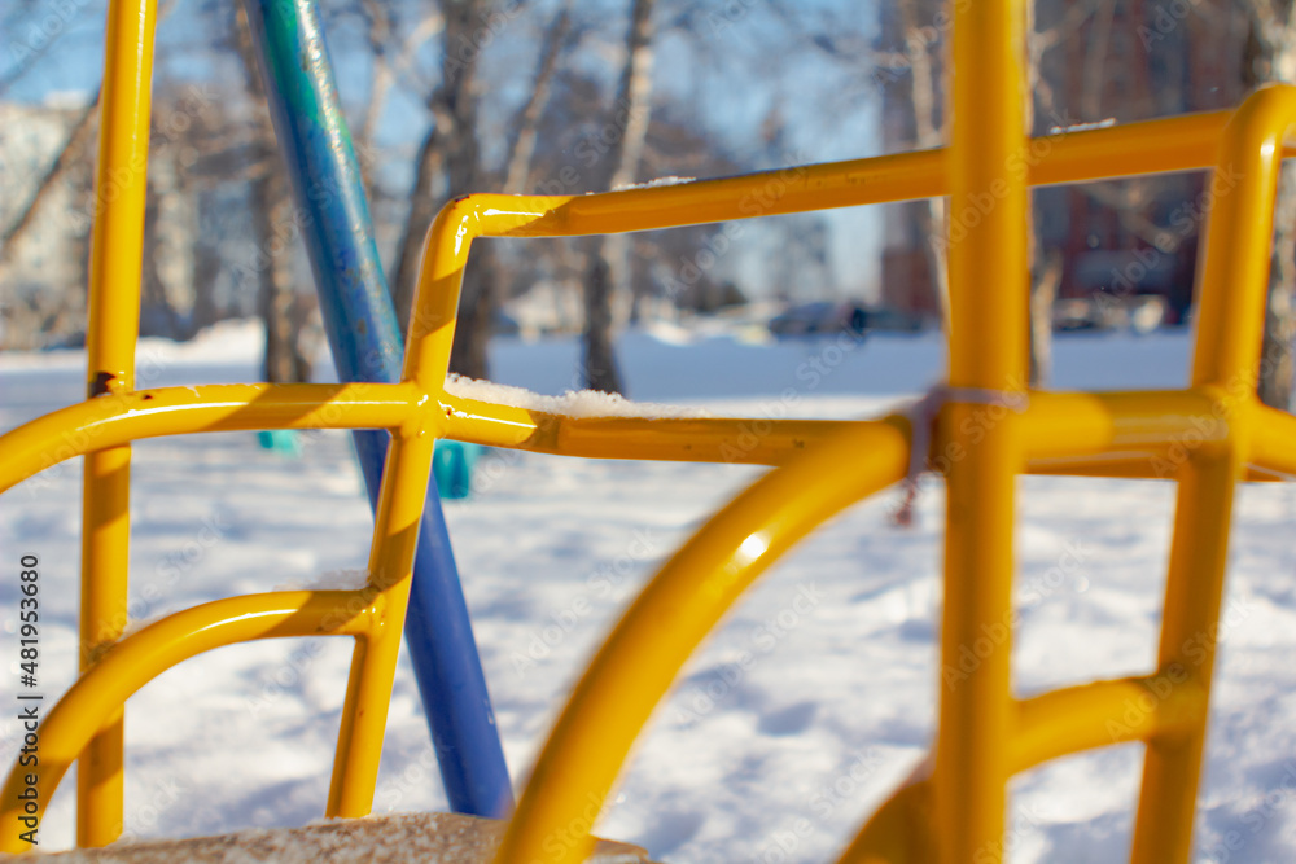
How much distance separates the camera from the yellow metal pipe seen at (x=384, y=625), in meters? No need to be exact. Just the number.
0.77
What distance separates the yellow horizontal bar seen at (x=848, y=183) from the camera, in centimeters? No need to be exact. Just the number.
69
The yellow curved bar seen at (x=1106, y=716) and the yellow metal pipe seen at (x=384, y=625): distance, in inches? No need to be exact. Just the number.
16
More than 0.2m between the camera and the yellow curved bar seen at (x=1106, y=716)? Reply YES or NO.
YES
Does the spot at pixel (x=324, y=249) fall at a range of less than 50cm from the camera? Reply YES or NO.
NO
